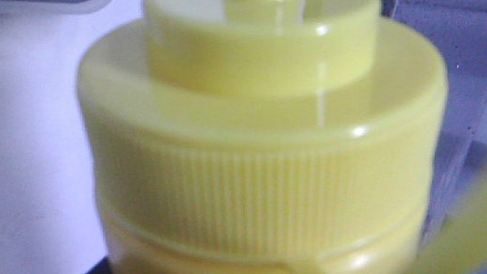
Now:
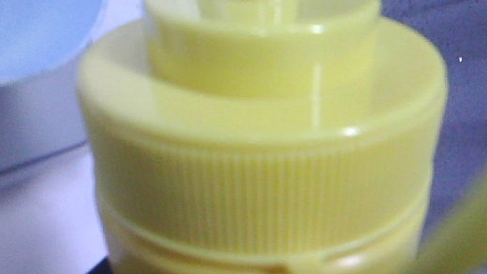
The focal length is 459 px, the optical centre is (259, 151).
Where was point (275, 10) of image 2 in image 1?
moved
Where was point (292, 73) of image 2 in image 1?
moved
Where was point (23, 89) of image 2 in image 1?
out of view
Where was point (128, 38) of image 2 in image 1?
moved
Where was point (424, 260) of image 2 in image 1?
moved
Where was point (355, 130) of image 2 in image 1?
moved
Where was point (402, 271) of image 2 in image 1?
moved
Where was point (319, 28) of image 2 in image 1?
moved
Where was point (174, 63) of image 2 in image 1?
moved
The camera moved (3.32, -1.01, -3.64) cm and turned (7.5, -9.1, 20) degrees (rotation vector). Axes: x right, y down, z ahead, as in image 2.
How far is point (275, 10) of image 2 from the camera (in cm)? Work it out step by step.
In image 1: it moved, so can't triangulate
Depth by eye ≈ 6.6 cm
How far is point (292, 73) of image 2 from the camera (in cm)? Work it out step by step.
In image 1: it moved, so can't triangulate
Depth by eye ≈ 6.3 cm
